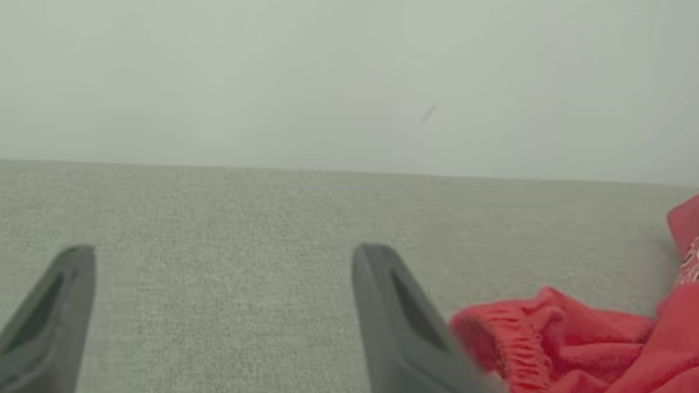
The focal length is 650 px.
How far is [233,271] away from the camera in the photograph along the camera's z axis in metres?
0.322

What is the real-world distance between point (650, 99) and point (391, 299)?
697mm

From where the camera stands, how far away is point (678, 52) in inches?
27.80

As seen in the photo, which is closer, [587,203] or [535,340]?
[535,340]

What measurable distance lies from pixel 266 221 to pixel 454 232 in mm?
113

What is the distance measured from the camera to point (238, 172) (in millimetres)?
445

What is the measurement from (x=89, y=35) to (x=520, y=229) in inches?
15.70

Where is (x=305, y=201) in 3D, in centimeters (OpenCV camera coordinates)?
(-2.8, 0.3, 41.3)

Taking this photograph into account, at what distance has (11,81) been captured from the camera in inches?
21.89

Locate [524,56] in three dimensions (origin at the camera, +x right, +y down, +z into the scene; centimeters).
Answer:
(16.3, -13.2, 67.0)

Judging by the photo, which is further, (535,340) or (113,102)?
(113,102)

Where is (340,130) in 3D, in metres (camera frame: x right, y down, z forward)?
(-0.010, -0.065, 0.654)

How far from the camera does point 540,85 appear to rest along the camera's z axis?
0.687 meters

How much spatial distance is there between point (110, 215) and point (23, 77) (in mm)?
282

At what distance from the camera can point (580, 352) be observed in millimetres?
271

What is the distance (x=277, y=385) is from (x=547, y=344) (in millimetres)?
106

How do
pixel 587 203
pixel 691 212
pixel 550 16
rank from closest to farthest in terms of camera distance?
pixel 691 212 < pixel 587 203 < pixel 550 16

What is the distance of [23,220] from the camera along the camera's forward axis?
341 mm

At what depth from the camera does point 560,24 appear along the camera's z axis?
2.185ft

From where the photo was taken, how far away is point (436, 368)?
8.5 centimetres

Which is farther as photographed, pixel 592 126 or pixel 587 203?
pixel 592 126

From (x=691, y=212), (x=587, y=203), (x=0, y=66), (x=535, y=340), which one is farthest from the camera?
(x=0, y=66)

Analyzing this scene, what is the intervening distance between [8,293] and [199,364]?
103 mm
